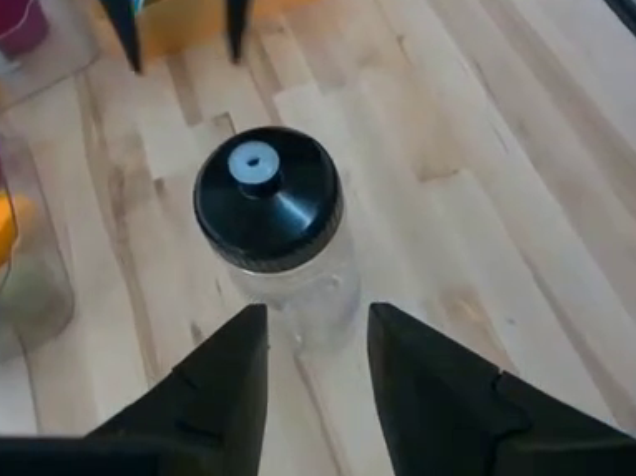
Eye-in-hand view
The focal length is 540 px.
### Looking at this photo, what's the depth of the black lid?
a: 38.5 centimeters b: 22.4 centimeters
b

### With a tolerance of 3 centimeters, is the gripper pointed at the black lid?
a: Yes b: No
a

